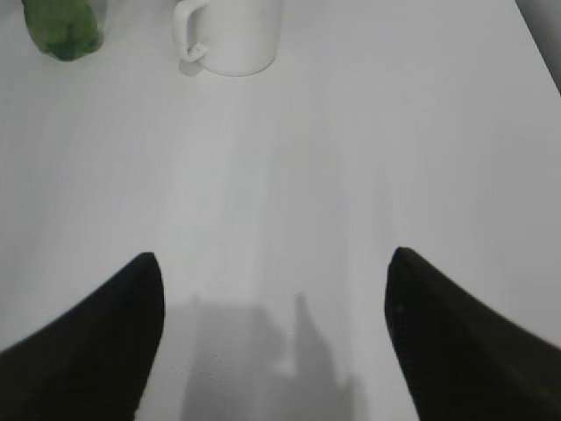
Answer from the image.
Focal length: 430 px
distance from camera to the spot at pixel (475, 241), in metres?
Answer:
0.240 m, roughly.
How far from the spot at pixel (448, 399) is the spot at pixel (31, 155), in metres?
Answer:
The distance is about 0.247 m.
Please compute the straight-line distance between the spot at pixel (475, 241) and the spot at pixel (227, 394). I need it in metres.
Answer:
I get 0.153 m.
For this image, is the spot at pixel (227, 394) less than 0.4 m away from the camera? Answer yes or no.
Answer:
yes
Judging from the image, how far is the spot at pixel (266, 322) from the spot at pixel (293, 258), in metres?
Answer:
They're about 0.036 m apart.
